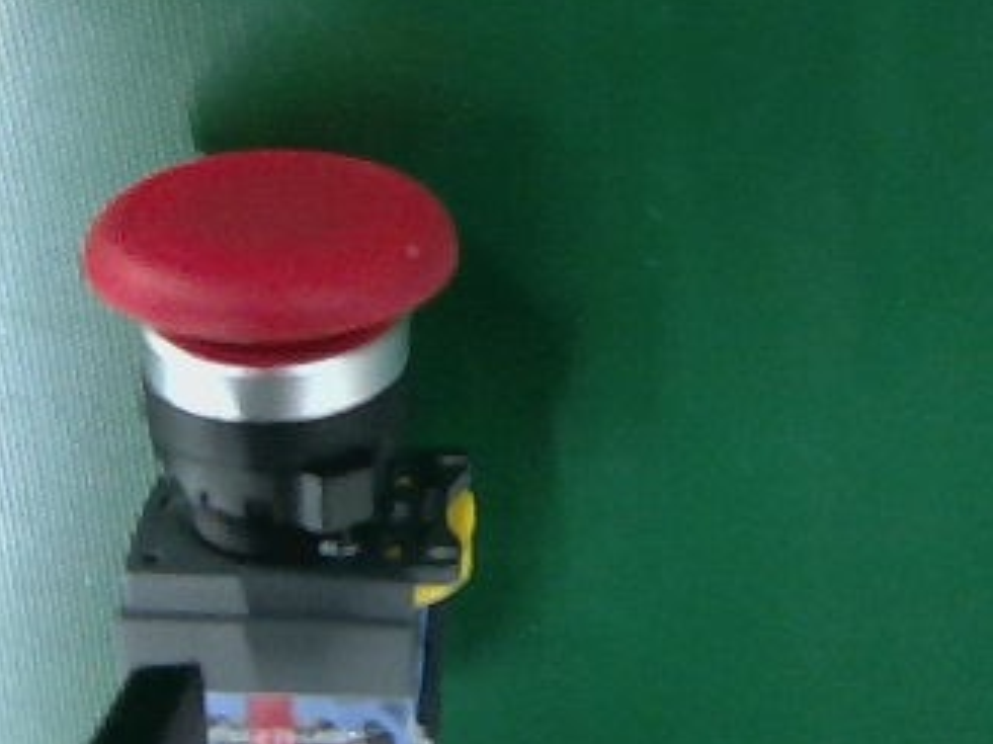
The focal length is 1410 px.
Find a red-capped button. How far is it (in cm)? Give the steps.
Pixel: (250, 253)
Endpoints: (86, 256), (457, 256)
Apparent size = 457 - 86 = 371 px
Actual size ~ 3.9 cm
Depth = focal length * actual size / apparent size = 1410 * 3.9 / 371 = 14.8 cm
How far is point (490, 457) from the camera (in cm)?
17.9
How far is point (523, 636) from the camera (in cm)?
18.5
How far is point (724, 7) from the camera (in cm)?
16.2
